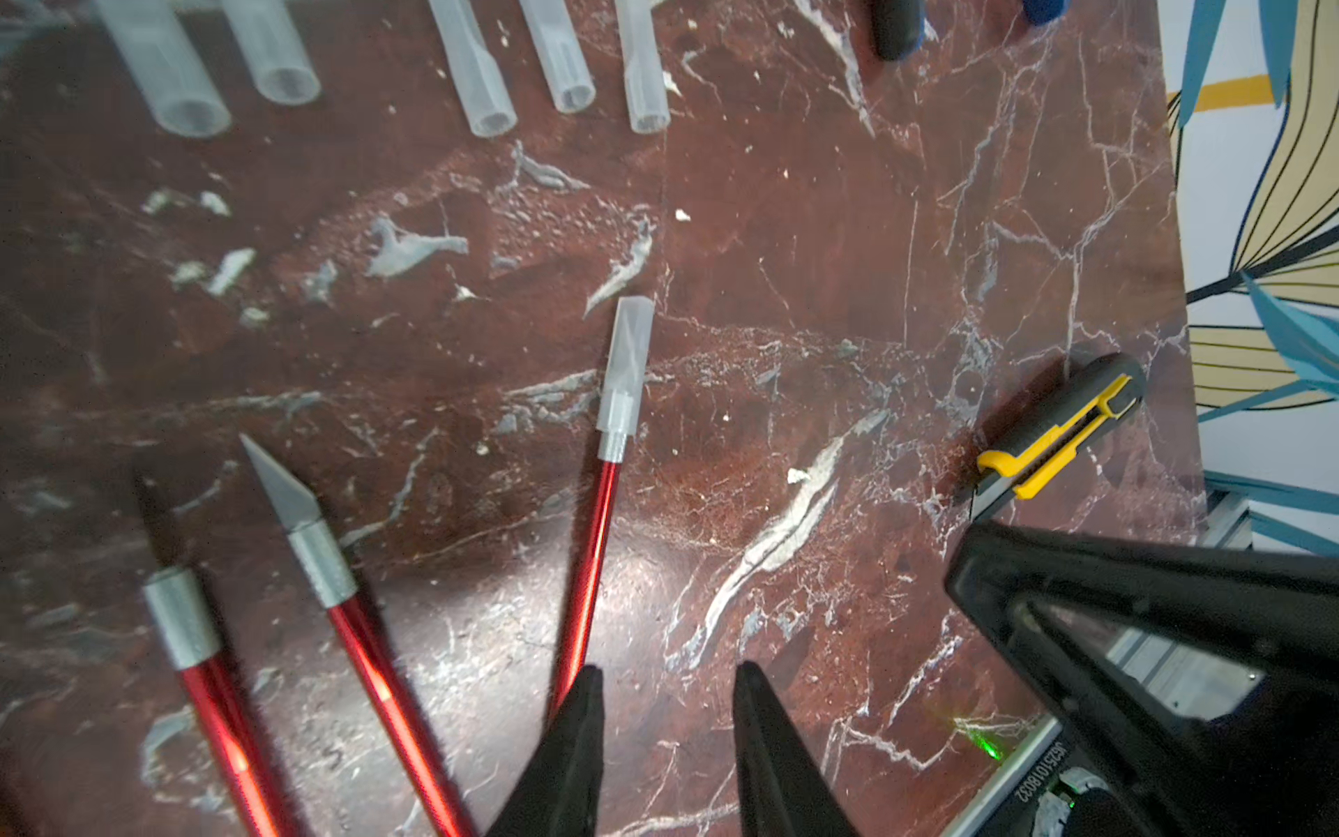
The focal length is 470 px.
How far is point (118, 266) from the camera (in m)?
0.103
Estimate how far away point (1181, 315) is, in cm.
32.2
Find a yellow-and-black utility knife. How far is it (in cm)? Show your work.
Location: (1095, 402)
Edge pixels: (1030, 411), (1071, 460)
Apparent size = √((1071 − 1030)² + (460 − 411)²) = 64 px
True size ≈ 3.2 cm
Distance from the camera = focal length × true size / apparent size = 470 × 3.2 / 64 = 23.5 cm
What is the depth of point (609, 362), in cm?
15.2
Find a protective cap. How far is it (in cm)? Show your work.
Location: (625, 373)
Edge pixels: (611, 461), (637, 296)
Apparent size = √((637 − 611)² + (461 − 296)²) = 167 px
True size ≈ 5.1 cm
Distance from the camera = focal length × true size / apparent size = 470 × 5.1 / 167 = 14.4 cm
